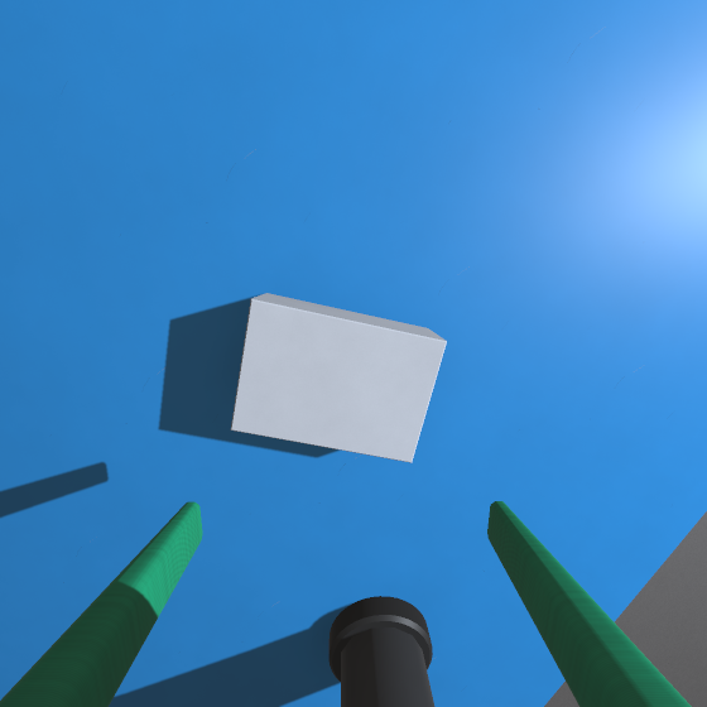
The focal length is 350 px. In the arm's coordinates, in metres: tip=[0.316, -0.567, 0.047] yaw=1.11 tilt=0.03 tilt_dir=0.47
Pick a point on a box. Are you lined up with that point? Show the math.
Box: pixel (335, 378)
Where the gripper would land: (342, 400)
Offset right in the picture ≈ -0.005 m
Offset up in the picture ≈ 0.014 m
Picture right, in the arm's axes = (cos(yaw), sin(yaw)) = (cos(1.11), sin(1.11)) = (0.445, 0.896)
Picture up, in the arm's axes = (-sin(yaw), cos(yaw)) = (-0.896, 0.445)
Move = offset right · picture right + offset up · picture up = -0.005 · (0.445, 0.896) + 0.014 · (-0.896, 0.445) = (-0.015, 0.002) m
New position = tip + move = (0.316, -0.567) + (-0.015, 0.002) = (0.301, -0.565) m
Distance to move = √((-0.015)² + 0.002²) = 0.015 m
Lined up (within 0.02 m)? 0.015 < 0.02, so yes
